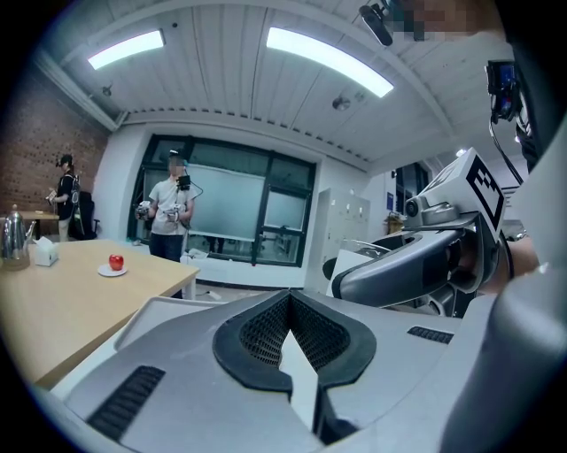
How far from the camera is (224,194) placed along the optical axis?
2.31m

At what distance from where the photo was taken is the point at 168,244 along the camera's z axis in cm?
102.9

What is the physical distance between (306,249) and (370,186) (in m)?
2.18

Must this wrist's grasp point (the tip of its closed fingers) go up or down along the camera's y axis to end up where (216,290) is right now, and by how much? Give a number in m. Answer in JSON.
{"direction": "down", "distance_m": 0.965}

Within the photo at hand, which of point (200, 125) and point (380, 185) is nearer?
point (200, 125)

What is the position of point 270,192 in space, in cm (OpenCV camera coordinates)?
(-35.1, -63.6, 255.8)

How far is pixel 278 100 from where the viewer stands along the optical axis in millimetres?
1540

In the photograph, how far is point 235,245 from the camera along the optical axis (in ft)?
7.82

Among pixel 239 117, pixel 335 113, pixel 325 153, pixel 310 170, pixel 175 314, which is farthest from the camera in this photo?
pixel 310 170

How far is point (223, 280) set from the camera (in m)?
1.98

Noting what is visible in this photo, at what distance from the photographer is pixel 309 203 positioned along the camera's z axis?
269.9 cm

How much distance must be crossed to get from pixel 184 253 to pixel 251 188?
5.536ft

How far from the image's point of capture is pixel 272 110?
1.74 metres

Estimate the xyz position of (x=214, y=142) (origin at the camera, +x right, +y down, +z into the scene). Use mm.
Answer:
(-1462, -1648, 2211)

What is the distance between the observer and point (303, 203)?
2.74m

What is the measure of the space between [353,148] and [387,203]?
1759mm

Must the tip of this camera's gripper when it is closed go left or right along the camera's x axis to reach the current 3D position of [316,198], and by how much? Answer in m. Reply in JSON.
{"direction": "right", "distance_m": 0.524}

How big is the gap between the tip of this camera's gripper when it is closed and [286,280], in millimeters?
2385

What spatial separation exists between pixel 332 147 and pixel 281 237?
211.9cm

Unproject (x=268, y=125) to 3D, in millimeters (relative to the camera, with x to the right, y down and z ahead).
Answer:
(-357, -1800, 2075)

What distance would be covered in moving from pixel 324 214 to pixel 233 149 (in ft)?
7.09

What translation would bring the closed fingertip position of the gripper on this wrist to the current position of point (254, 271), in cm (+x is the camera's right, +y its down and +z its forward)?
(-58.4, 73.4, 205.9)

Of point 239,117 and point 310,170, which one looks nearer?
point 239,117

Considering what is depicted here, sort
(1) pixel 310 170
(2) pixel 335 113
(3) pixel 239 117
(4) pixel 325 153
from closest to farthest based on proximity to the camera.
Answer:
(2) pixel 335 113, (3) pixel 239 117, (4) pixel 325 153, (1) pixel 310 170

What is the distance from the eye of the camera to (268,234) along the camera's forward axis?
2.55m

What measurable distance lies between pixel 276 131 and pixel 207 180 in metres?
1.55

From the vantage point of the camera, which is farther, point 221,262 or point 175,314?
point 221,262
